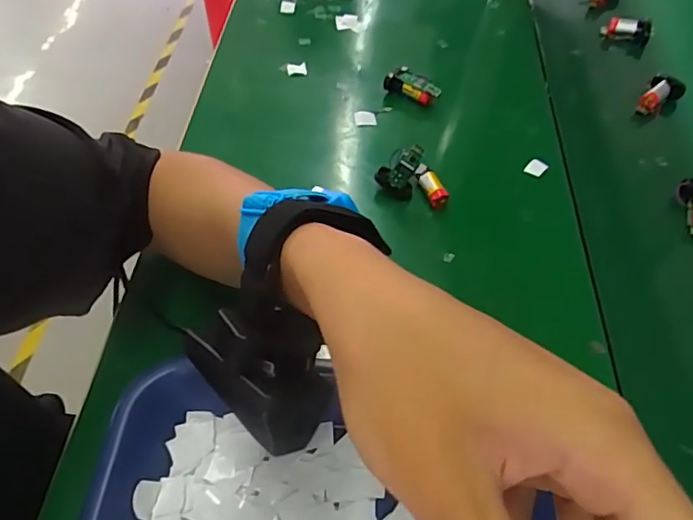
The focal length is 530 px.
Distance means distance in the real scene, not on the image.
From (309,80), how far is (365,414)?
44.5 centimetres

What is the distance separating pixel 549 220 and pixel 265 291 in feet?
1.011

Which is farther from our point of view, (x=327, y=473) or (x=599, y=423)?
(x=327, y=473)

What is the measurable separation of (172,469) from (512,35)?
540 millimetres

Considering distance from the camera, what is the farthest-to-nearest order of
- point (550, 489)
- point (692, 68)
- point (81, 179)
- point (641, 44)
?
point (692, 68), point (641, 44), point (81, 179), point (550, 489)

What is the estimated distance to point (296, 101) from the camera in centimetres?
51.7

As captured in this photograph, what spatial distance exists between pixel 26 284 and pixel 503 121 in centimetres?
41.2

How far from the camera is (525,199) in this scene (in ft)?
1.486

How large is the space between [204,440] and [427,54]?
0.448 meters

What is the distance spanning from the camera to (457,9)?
59.9cm

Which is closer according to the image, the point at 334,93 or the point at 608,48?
the point at 334,93

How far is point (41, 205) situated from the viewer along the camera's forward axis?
0.256 metres

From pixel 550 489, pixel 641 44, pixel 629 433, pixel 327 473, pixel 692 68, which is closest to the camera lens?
pixel 629 433

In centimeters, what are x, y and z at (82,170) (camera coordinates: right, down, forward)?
(-13.2, -4.5, 27.9)

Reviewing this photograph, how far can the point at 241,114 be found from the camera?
517 millimetres

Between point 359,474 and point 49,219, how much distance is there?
20.8 cm

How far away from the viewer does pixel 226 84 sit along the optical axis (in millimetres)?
536

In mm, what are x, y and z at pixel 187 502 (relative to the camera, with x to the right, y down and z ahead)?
(-85, 131, 295)

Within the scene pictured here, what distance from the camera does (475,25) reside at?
0.588 m

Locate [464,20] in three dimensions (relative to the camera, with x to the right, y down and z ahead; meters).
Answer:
(0.133, -0.268, 0.588)

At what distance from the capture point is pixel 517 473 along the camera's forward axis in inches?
5.39

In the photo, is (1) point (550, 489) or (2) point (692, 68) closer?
(1) point (550, 489)

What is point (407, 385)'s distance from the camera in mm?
145
